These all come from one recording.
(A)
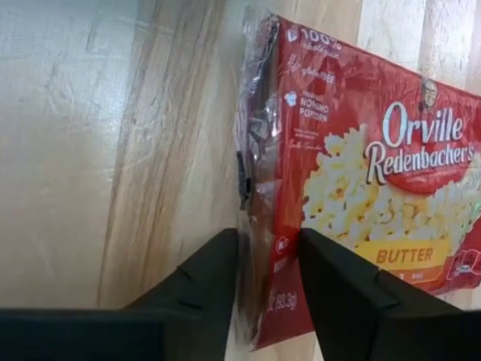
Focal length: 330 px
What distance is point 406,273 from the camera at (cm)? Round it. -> 13
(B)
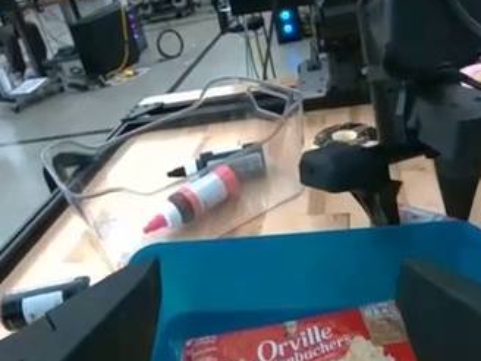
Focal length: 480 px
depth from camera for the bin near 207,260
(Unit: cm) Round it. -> 37
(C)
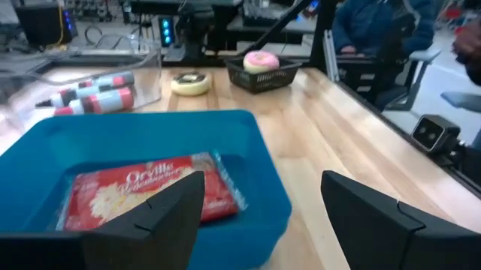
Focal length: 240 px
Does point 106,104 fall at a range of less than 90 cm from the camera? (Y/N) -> Y
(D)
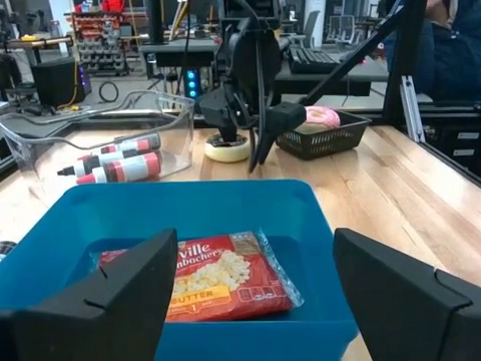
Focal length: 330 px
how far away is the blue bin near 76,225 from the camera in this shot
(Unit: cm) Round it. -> 34
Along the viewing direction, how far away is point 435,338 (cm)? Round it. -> 6
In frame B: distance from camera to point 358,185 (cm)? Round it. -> 35
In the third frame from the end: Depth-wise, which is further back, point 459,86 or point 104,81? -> point 104,81
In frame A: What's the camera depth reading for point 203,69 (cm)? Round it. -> 10
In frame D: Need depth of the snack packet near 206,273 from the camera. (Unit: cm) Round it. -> 29
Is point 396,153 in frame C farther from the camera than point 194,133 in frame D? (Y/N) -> N
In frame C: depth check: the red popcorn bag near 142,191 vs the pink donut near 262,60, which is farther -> pink donut
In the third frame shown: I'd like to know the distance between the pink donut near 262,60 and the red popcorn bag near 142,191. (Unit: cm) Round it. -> 40
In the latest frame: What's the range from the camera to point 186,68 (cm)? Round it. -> 105
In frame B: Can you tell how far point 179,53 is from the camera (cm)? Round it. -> 488
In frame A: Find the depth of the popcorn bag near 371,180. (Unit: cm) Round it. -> 11
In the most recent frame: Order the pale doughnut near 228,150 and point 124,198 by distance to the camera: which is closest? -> point 124,198
